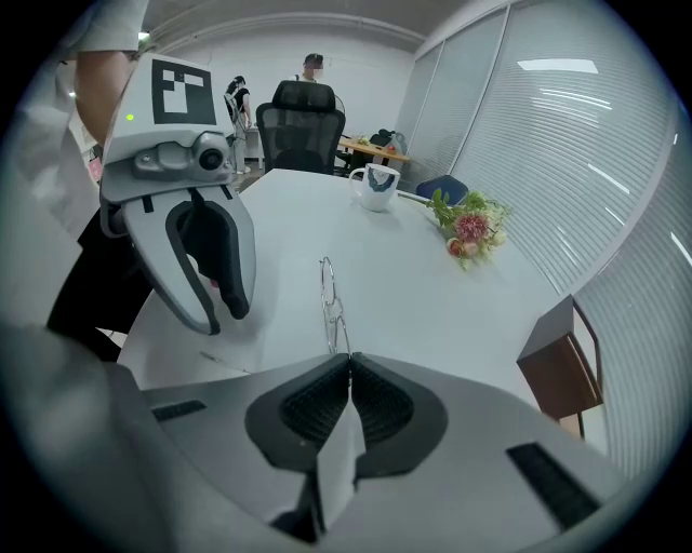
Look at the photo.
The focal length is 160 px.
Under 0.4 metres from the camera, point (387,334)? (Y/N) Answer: Y
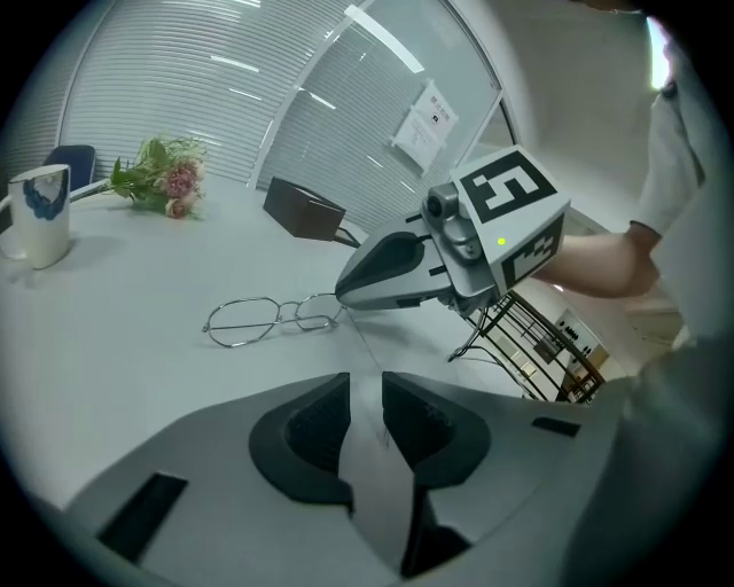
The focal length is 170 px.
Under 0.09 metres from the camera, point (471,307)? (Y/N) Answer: N
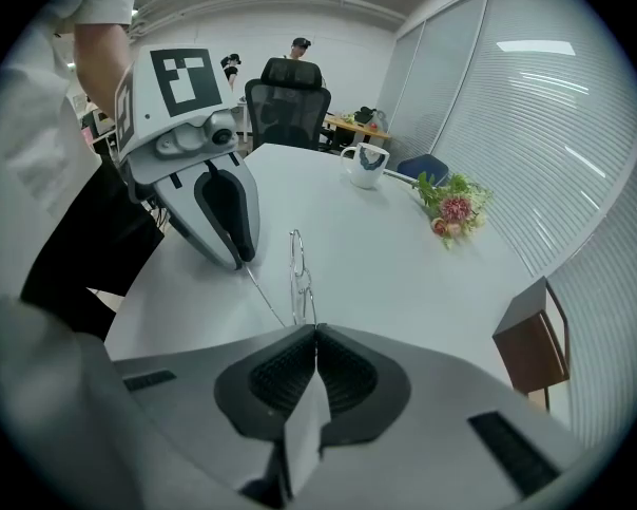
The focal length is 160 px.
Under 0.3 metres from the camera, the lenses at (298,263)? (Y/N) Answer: Y
